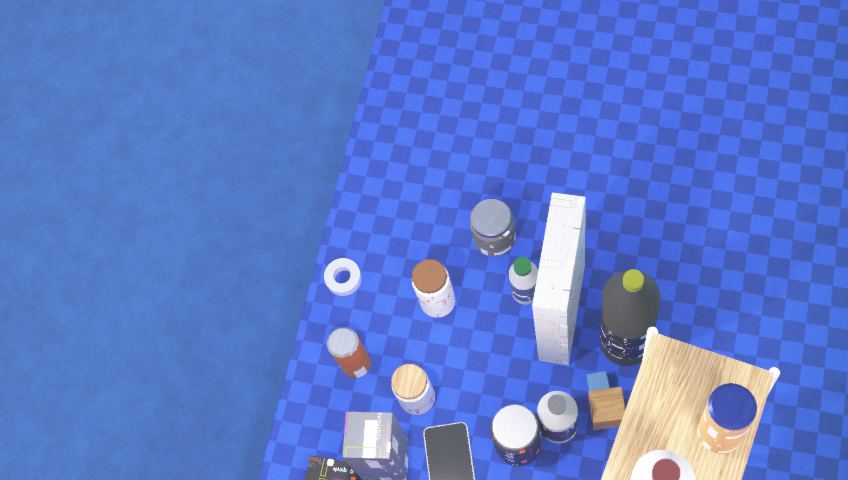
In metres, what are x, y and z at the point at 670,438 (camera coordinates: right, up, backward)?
(0.298, -0.240, -1.421)

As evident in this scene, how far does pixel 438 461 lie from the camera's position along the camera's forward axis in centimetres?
196.7

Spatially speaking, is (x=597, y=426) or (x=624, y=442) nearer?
(x=624, y=442)

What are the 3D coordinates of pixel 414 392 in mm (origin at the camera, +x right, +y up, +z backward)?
(-15, -248, -1907)

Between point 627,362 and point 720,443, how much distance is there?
0.622 m

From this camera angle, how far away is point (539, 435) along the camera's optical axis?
186.6 cm

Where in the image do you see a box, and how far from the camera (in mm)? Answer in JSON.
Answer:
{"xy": [560, 278], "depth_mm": 1760}

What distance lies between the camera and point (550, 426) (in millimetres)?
1870

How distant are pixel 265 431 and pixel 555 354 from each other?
114.4 cm

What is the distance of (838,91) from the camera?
2139mm

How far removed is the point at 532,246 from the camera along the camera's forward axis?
6.887ft

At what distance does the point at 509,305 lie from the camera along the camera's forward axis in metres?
2.063

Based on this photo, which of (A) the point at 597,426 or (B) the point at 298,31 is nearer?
(A) the point at 597,426

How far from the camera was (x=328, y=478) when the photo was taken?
6.421ft

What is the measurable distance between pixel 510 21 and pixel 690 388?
104.8cm

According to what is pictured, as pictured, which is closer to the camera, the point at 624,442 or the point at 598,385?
the point at 624,442

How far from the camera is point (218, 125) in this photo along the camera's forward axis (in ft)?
10.608

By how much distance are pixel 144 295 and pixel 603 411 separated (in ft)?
5.070

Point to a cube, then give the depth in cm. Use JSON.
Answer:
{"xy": [606, 407], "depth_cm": 191.9}
